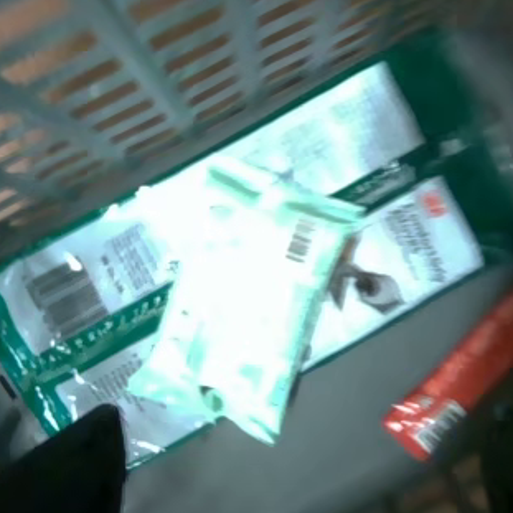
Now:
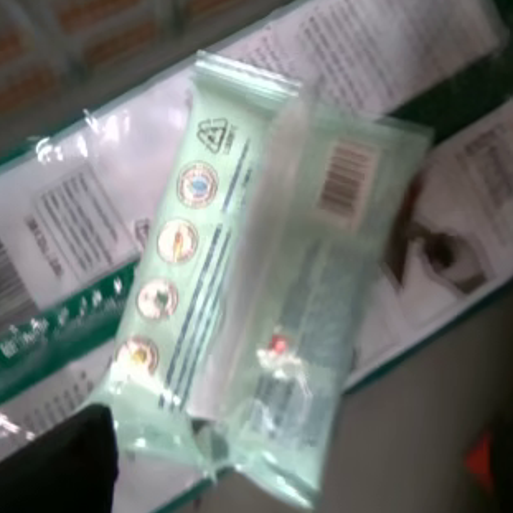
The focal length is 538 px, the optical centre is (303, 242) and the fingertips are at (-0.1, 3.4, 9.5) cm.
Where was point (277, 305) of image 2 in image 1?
[256, 320]
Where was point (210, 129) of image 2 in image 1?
[217, 206]
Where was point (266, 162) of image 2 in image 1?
[253, 227]
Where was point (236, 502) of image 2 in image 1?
[228, 437]
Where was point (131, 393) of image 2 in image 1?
[164, 369]
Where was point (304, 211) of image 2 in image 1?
[276, 260]
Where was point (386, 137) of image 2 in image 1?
[332, 211]
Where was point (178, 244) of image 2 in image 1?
[196, 279]
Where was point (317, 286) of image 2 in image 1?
[282, 308]
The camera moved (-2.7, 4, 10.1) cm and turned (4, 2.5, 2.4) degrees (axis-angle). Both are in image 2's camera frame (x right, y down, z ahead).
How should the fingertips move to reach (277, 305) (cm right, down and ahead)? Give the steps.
Same point in image 1: (256, 320)
Lens distortion: small
Without the rotation = (256, 320) rotated by (-4, -2.5, -2.4) degrees = (236, 362)
Disparity in y = 362 - 305 = 57 px
Pixels from centre = 362 - 242 = 120 px
Depth = (focal length * move down - pixels from centre * move ahead) / disparity = (538 * 4 - 120 * 10.1) / 57 = (2152 - 1212) / 57 = 940 / 57 = 16.5 cm
Right of the camera = (x - centre x) * depth / focal length = (277 - 303) * 16.5 / 538 = -0.8 cm
Down from the camera = (y - centre y) * depth / focal length = (305 - 242) * 16.5 / 538 = 1.9 cm
Offset = (right, down, depth) - fingertips = (-0.8, 1.9, 16.5) - (-0.1, 3.4, 9.5) = (-0.7, -1.5, 7.0) cm
Is that point where the fingertips would close? no
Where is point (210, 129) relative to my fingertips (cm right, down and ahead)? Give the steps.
Same point in image 1: (217, 206)
Lens distortion: small
Without the rotation = (217, 206) rotated by (-4, -2.5, -2.4) degrees = (192, 248)
Disparity in y = 248 - 129 = 119 px
Pixels from centre = 248 - 242 = 6 px
Depth = (focal length * move down - pixels from centre * move ahead) / disparity = (538 * 4 - 6 * 10.1) / 119 = (2152 - 60.6) / 119 = 2091.4 / 119 = 17.6 cm
Right of the camera = (x - centre x) * depth / focal length = (210 - 303) * 17.6 / 538 = -3.0 cm
Down from the camera = (y - centre y) * depth / focal length = (129 - 242) * 17.6 / 538 = -3.7 cm
Offset = (right, down, depth) - fingertips = (-3.0, -3.7, 17.6) - (-0.1, 3.4, 9.5) = (-2.9, -7.1, 8.1) cm
Is that point where the fingertips would close? no
